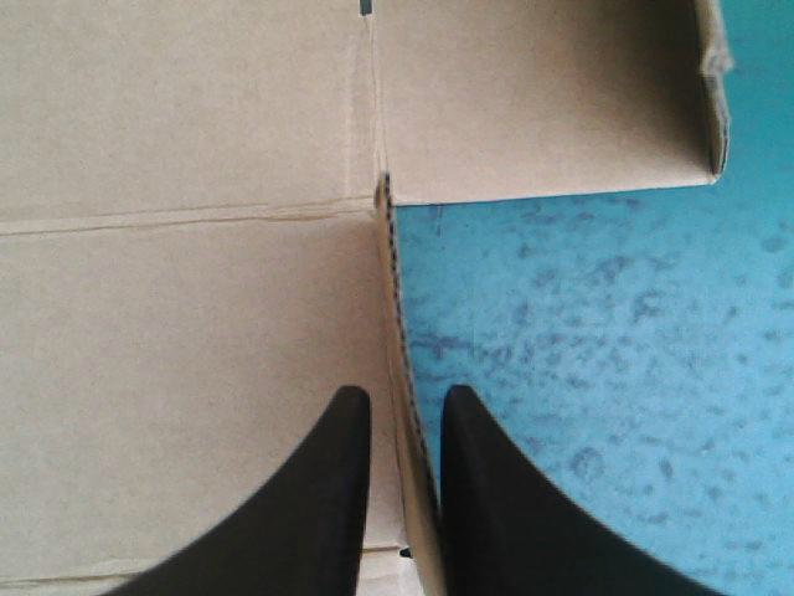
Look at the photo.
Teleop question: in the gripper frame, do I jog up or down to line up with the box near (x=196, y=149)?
up
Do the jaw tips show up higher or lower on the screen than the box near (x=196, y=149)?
lower
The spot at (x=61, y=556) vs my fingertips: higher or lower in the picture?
lower
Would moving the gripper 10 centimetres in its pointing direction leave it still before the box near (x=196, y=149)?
nope
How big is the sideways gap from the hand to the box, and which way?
6 centimetres to the left
